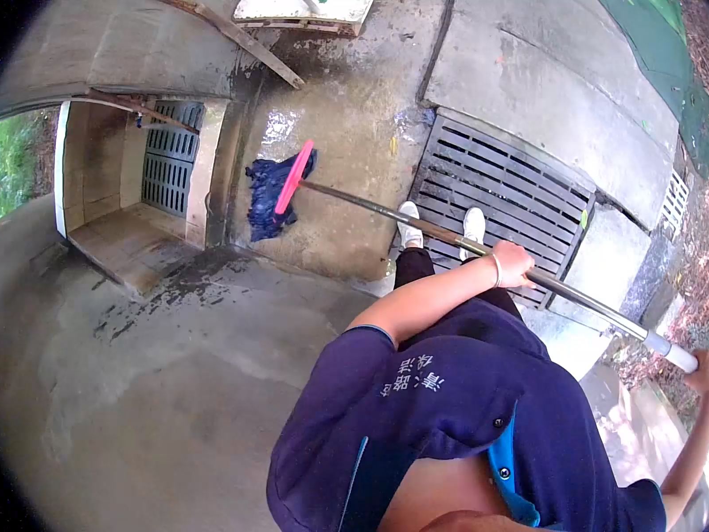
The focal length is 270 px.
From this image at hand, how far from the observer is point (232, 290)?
3.554 feet

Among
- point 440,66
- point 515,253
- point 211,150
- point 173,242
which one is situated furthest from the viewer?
point 173,242

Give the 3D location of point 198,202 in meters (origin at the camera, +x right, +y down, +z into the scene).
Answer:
(-0.736, -0.293, 1.106)

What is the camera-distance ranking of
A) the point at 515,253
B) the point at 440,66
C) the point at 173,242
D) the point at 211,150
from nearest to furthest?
the point at 515,253, the point at 440,66, the point at 211,150, the point at 173,242

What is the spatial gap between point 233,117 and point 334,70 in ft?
1.657

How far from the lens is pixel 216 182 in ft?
3.698

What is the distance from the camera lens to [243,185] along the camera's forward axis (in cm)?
127.5

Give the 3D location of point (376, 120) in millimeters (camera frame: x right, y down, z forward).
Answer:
(86, -641, 1081)

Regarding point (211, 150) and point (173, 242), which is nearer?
point (211, 150)

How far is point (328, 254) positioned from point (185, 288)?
2.291ft

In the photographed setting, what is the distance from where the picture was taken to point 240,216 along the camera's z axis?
1361 millimetres

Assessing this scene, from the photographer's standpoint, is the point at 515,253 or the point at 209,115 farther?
the point at 209,115

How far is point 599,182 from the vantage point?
89.7 centimetres

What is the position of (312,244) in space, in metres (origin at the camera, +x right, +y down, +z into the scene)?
(-0.211, -0.107, 1.346)

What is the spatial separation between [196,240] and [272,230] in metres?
0.400

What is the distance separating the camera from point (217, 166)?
3.549ft

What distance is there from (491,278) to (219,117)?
1.171 meters

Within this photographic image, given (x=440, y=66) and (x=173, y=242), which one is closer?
(x=440, y=66)

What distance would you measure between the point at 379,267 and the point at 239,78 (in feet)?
3.723

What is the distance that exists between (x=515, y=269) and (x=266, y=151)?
121.4 cm

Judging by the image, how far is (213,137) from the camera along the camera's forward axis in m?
0.992

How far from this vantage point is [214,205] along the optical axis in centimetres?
119.4

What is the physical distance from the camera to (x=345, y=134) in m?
1.125
